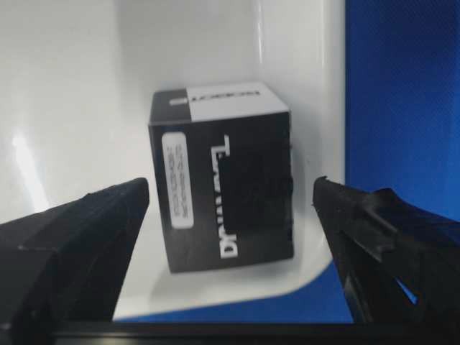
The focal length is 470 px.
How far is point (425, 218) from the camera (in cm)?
10.5
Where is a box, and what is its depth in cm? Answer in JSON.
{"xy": [223, 180], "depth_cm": 14.7}
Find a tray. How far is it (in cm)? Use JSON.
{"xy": [72, 108], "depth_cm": 19.8}
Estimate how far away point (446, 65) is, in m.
0.21
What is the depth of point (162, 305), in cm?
19.7
